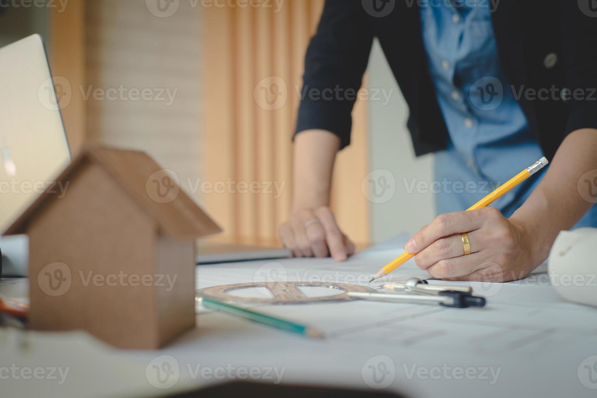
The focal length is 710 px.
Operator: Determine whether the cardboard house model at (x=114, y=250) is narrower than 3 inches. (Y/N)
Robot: N
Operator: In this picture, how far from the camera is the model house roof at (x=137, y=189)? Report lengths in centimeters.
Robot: 42.1 centimeters
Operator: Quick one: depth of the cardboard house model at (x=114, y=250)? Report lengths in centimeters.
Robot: 42.8 centimeters
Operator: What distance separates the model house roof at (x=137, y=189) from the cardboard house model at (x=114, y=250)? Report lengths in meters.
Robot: 0.041 meters
